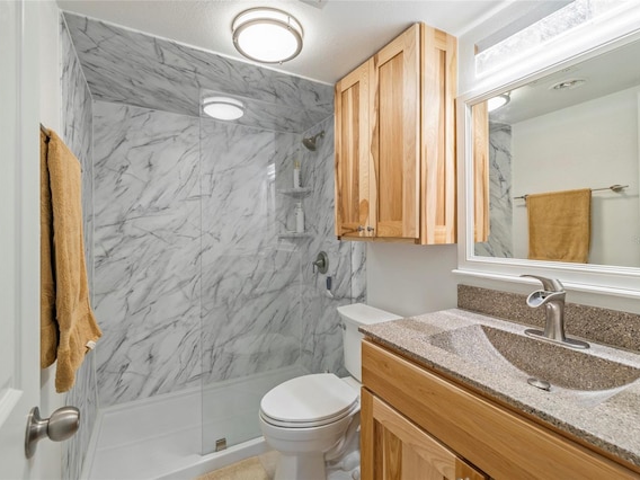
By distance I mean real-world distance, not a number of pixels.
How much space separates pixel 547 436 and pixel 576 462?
0.05 m

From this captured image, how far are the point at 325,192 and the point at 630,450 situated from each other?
1.95 metres

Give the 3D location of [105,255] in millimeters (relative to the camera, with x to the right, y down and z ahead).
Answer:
(-1605, 113, 2207)

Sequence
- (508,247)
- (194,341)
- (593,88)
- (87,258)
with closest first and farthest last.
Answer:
(593,88) < (508,247) < (87,258) < (194,341)

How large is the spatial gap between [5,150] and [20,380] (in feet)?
1.23

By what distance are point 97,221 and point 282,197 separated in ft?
4.56

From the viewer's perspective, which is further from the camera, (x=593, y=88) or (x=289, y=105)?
(x=289, y=105)

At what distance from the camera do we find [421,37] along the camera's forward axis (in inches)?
53.1

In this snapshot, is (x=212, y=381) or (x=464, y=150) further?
(x=212, y=381)

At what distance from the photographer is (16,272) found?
0.48 metres

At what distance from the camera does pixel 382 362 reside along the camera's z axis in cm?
104

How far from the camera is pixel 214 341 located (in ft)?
6.71

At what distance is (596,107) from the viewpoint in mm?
1033

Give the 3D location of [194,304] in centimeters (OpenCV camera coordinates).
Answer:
(-104, 54, 247)

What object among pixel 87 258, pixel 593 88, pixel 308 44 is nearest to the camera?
pixel 593 88

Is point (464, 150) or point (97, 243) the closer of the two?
point (464, 150)

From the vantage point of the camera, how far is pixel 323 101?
2.14 meters

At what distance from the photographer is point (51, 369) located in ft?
3.33

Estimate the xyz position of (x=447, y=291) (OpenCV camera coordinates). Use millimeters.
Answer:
(627, 252, 1501)

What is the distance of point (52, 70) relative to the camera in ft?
3.71

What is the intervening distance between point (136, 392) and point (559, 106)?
10.0ft

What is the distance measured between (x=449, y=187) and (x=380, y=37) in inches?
31.4

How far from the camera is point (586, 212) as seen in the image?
1.06 meters
